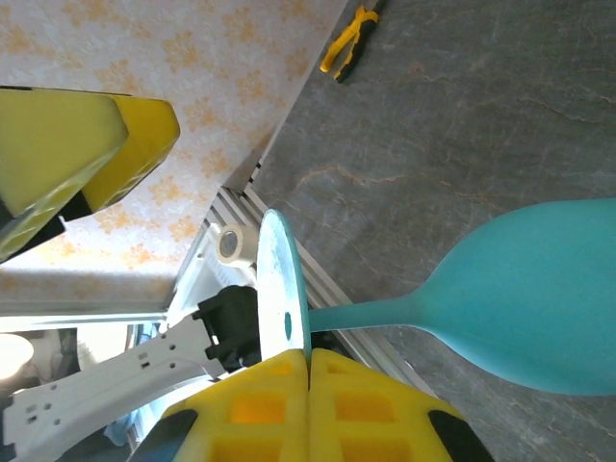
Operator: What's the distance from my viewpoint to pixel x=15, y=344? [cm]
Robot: 86.6 cm
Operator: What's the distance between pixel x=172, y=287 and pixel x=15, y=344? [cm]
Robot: 44.1 cm
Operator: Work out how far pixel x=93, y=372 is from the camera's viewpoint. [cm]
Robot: 37.4 cm
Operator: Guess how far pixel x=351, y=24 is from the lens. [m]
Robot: 0.500 m
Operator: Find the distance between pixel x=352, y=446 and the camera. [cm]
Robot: 5.9 cm
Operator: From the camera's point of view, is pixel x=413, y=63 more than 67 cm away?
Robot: no
